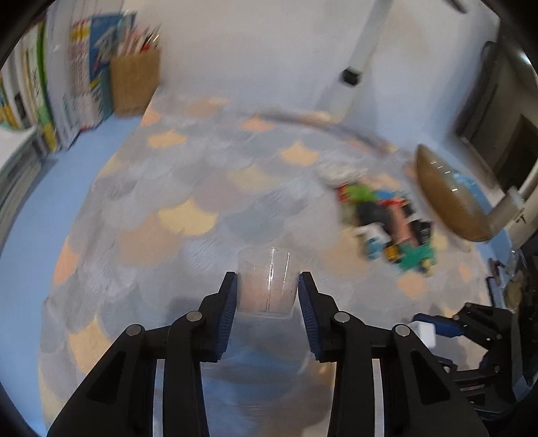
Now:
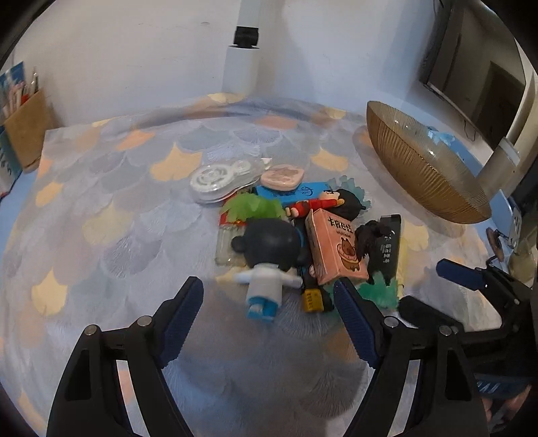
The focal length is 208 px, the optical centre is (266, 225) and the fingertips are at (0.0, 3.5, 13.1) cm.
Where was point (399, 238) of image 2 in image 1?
[431, 236]
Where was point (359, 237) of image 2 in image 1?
[413, 225]
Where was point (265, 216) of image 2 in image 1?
[369, 201]
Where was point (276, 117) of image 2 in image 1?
[357, 141]
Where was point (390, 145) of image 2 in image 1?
[429, 178]
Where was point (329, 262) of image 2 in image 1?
[401, 232]
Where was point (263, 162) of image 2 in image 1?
[362, 170]
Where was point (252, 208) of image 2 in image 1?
[364, 194]
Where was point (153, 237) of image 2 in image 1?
[297, 197]
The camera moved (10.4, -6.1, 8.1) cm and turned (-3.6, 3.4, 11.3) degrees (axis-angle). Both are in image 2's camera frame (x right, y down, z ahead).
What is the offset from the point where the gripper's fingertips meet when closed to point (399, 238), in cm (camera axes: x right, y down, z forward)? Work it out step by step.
Match in image 1: (431, 236)
Lens distortion: too large to triangulate
Depth ≈ 17.3 cm
Right of the camera ≈ 13.1 cm
Down from the camera ≈ 1.3 cm
Offset = (right, down, depth) - fingertips = (13.1, 1.3, 17.3) - (0.0, 3.5, 13.1) = (13.1, -2.2, 4.2) cm
If I closed now, would that point be between the fingertips? no
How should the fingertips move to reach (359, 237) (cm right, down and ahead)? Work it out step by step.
Match in image 1: (413, 225)
Lens distortion: too large to triangulate
Depth ≈ 14.9 cm
Right of the camera ≈ 7.2 cm
Down from the camera ≈ 0.9 cm
Offset = (right, down, depth) - fingertips = (7.2, 0.9, 14.9) - (0.0, 3.5, 13.1) = (7.2, -2.6, 1.8) cm
If I closed now, would that point be between the fingertips? no
